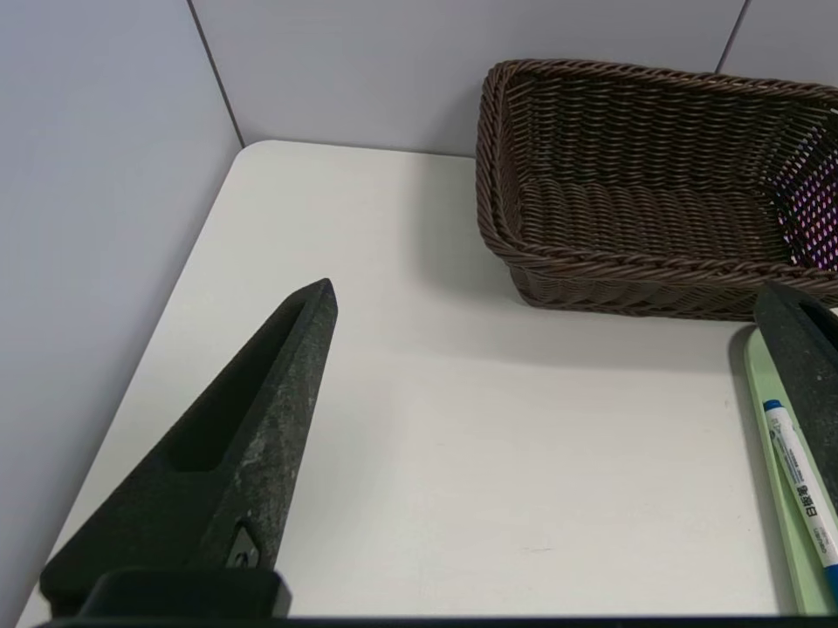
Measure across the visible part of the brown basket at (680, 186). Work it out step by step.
True size ≈ 19.1 cm
Edge pixels: (697, 317), (718, 75)
Size in pixels = √((718 − 697)² + (317 − 75)²) = 243 px
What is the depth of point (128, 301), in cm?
38.4
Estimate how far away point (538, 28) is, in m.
0.420
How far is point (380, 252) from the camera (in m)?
0.453
